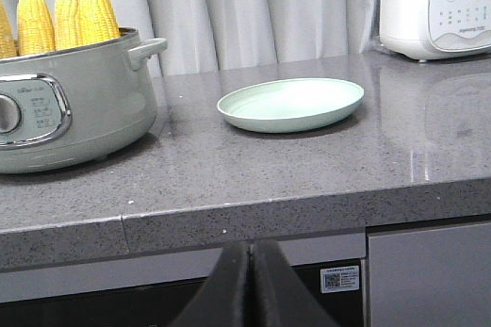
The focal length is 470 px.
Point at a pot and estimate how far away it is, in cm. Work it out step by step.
Location: (56, 109)
Opposite edges: (53, 52), (69, 165)
Size in pixels = sqrt((69 - 53)**2 + (165 - 52)**2) = 114 px
Actual size ~ 12.5 cm
Depth = focal length * actual size / size in pixels = 470 * 12.5 / 114 = 51.5 cm
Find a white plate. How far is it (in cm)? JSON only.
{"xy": [304, 103], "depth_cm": 67.5}
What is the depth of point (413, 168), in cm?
45.6
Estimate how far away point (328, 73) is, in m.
0.875
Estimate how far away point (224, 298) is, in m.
0.087
